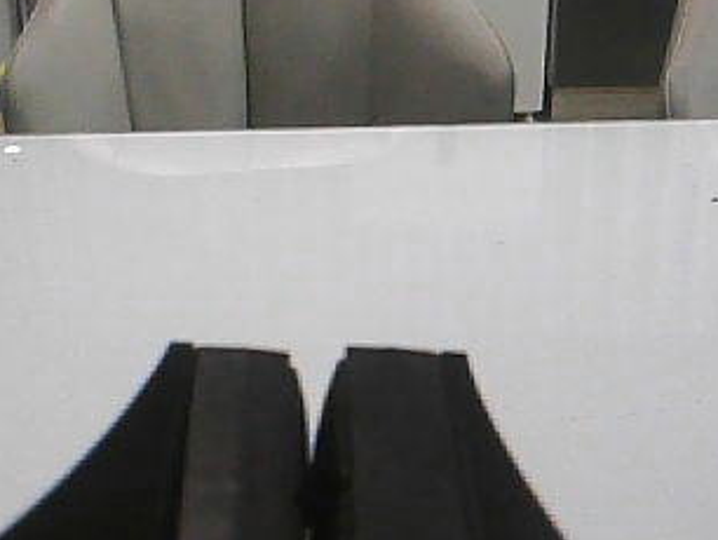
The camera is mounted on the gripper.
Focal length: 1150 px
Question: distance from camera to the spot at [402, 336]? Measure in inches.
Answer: Around 22.9 inches.

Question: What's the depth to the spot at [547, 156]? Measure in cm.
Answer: I'd say 85.0 centimetres.

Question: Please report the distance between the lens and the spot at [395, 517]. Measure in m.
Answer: 0.090 metres, roughly.

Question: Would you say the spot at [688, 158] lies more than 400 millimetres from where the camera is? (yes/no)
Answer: Yes.

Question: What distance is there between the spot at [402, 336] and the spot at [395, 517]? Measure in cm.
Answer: Roughly 49.3 centimetres in a straight line.

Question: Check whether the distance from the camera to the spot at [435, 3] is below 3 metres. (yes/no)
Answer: Yes.

